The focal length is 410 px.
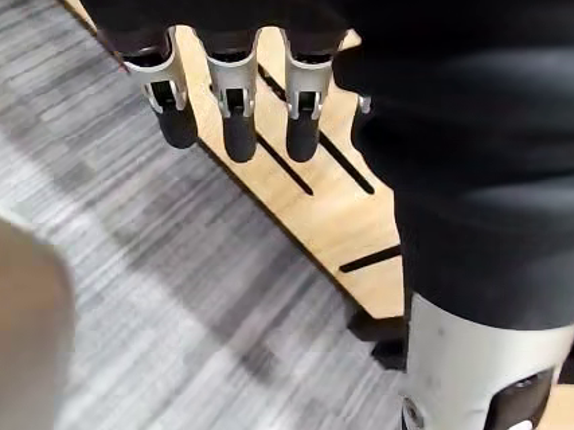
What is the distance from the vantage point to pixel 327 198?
0.552 metres

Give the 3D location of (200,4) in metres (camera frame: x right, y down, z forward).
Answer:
(-0.017, -0.041, 0.085)

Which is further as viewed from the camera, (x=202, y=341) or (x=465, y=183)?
(x=202, y=341)

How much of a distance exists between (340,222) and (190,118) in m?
0.418

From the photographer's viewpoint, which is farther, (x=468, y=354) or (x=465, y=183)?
(x=468, y=354)

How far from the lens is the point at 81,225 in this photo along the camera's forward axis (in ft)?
1.971

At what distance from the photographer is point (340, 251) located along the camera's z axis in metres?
0.604

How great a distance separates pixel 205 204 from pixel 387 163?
0.632 meters

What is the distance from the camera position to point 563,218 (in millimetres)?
61

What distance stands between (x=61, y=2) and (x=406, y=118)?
81.9 cm

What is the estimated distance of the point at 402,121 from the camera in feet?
0.232

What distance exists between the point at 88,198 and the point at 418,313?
62.6cm

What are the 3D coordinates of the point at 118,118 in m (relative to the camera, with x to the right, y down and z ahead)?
(-0.273, -0.154, 0.680)

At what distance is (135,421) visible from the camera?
531 millimetres

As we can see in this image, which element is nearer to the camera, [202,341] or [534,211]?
[534,211]

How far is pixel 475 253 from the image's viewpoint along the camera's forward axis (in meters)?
0.072

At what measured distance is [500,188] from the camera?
0.062m
